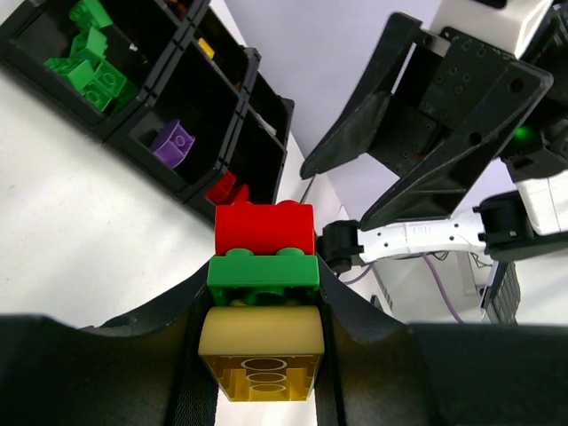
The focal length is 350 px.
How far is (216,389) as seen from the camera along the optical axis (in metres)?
0.113

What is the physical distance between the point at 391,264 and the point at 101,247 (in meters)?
0.926

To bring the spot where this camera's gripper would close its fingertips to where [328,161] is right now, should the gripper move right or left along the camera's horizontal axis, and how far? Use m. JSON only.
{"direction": "right", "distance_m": 0.038}

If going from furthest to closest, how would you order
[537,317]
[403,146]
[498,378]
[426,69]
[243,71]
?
[537,317], [243,71], [403,146], [426,69], [498,378]

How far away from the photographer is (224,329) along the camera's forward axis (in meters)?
0.086

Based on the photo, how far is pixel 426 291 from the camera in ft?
3.739

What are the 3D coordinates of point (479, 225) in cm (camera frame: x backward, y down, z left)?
(-51.5, 1.6, -29.4)

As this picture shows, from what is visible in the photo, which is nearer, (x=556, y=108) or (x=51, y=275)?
(x=556, y=108)

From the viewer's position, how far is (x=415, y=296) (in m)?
1.170

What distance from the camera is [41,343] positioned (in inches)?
1.45

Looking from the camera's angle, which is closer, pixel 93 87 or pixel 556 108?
pixel 556 108

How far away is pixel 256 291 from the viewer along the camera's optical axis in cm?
9.6

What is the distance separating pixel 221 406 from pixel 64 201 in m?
0.324

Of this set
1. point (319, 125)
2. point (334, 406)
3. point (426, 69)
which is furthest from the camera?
point (319, 125)

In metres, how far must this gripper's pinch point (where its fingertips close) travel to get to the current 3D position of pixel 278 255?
0.046

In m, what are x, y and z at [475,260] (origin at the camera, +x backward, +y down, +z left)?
(-0.908, 0.119, -0.507)

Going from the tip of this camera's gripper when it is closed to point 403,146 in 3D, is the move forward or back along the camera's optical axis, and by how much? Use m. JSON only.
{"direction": "forward", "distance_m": 0.101}

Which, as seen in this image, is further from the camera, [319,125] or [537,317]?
[537,317]

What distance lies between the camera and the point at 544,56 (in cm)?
23.1

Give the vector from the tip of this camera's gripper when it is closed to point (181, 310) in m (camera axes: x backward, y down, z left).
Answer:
(0.066, 0.005, 0.019)

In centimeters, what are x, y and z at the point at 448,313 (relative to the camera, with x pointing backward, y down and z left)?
(-117.0, 33.4, -56.2)

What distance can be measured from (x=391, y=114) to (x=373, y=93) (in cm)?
3.2

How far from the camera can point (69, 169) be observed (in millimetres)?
364

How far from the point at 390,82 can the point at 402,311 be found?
3.752ft

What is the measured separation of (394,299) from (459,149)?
110.5 cm

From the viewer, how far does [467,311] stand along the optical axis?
1.080 metres

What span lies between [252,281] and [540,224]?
0.489 metres
